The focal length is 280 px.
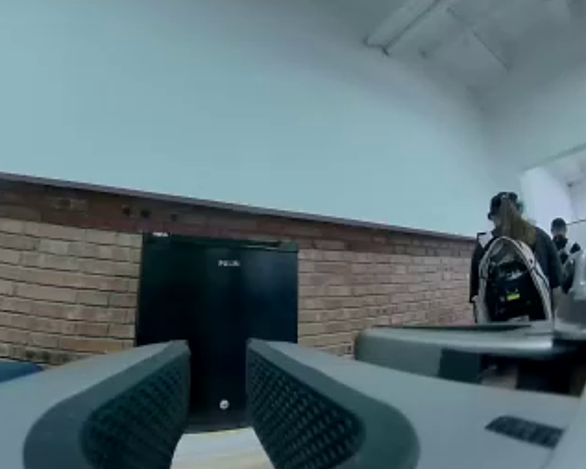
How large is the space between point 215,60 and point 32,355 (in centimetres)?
149.6

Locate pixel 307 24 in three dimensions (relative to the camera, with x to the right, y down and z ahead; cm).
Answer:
(16.2, -131.9, 153.0)

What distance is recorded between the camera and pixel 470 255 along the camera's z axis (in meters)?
2.34

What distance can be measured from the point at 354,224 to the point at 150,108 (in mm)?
1117

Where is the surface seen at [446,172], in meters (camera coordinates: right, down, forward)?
(1.152, -0.429, 2.031)

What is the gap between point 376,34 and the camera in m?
1.78

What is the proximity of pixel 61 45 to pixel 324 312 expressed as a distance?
1.75 m

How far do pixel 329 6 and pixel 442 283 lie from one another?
7.060 ft

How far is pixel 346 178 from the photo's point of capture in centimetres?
145.2

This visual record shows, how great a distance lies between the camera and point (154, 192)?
3.019ft

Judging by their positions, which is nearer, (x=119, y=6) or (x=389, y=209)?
(x=119, y=6)

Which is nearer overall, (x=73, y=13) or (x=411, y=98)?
(x=73, y=13)

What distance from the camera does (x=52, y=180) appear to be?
0.72m

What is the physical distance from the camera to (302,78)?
4.607ft

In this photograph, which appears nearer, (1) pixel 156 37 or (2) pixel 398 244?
(1) pixel 156 37

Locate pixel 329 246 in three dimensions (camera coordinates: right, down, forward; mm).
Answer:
(192, 63, 1493)

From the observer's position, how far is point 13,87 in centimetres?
63.1

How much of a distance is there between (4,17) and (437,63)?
326.5 cm

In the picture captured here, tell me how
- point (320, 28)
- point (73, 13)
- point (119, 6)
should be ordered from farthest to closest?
1. point (320, 28)
2. point (119, 6)
3. point (73, 13)

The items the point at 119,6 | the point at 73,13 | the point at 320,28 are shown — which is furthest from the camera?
the point at 320,28

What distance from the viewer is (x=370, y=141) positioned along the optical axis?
1.61 metres

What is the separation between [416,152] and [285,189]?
112.4 cm

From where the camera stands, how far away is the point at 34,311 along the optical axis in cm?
72.7
